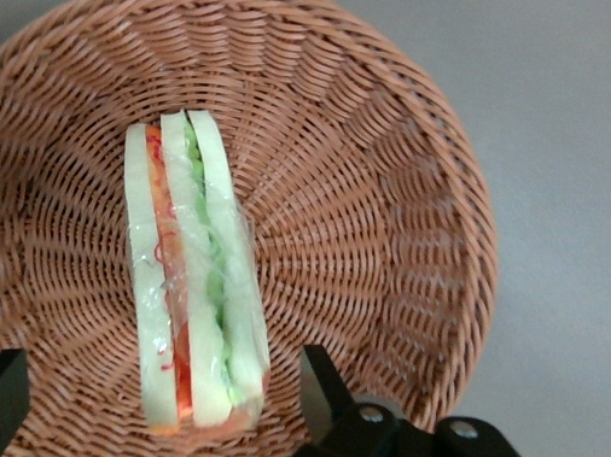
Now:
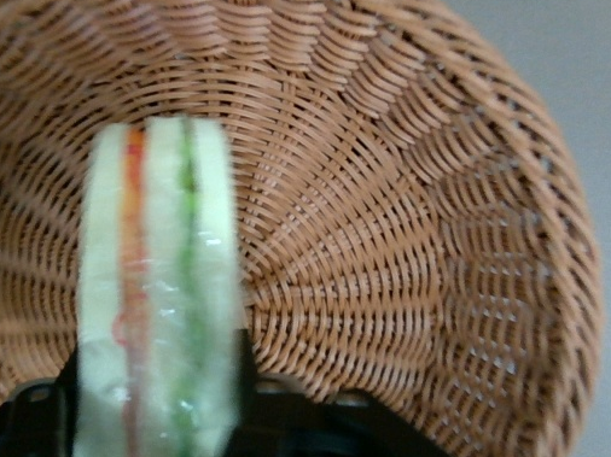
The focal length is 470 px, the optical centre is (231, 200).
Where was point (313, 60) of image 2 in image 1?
[264, 62]
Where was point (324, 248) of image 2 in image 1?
[288, 206]
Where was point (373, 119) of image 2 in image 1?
[317, 102]
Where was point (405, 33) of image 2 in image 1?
[324, 35]
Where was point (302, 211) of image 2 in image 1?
[269, 178]
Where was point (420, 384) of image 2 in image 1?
[380, 309]
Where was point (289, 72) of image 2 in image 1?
[247, 73]
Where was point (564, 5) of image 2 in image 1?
[456, 1]
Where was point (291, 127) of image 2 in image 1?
[254, 114]
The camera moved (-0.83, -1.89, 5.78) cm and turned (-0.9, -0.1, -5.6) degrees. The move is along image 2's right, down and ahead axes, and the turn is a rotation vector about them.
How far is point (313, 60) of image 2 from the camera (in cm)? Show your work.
Same point in image 1: (264, 62)
Lens distortion: small
With the camera's turn undone = (264, 62) rotated by (0.9, 0.1, 5.6) degrees = (279, 58)
Disparity in x = 279 − 313 = -34 px
Pixels from centre = 279 − 231 = 48 px
Depth = (focal length × move right − pixels from centre × move ahead) / disparity = (470 × (-0.83) − 48 × 5.78) / (-34) = (-390.1 − 277.44) / (-34) = -667.54 / (-34) = 19.6 cm
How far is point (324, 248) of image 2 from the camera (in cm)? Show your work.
Same point in image 1: (288, 206)
Lens distortion: small
With the camera's turn undone = (288, 206) rotated by (0.9, 0.1, 5.6) degrees = (288, 204)
Disparity in y = 204 − 248 = -44 px
Pixels from centre = 204 − 200 = 4 px
Depth = (focal length × move down − pixels from centre × move ahead) / disparity = (470 × (-1.89) − 4 × 5.78) / (-44) = (-888.3 − 23.12) / (-44) = -911.42 / (-44) = 20.7 cm
